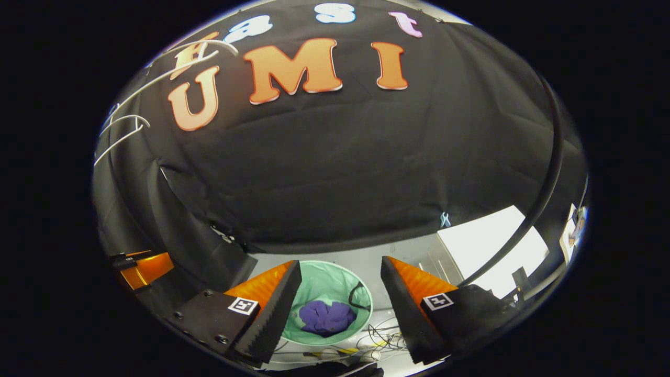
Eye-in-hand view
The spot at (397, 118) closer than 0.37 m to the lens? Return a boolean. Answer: False
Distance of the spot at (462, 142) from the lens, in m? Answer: It's roughly 0.71 m from the lens.
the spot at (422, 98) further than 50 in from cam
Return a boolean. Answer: False
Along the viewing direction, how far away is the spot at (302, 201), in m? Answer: It's roughly 0.83 m from the lens.
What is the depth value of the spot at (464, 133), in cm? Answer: The camera is 68 cm from the spot at (464, 133).
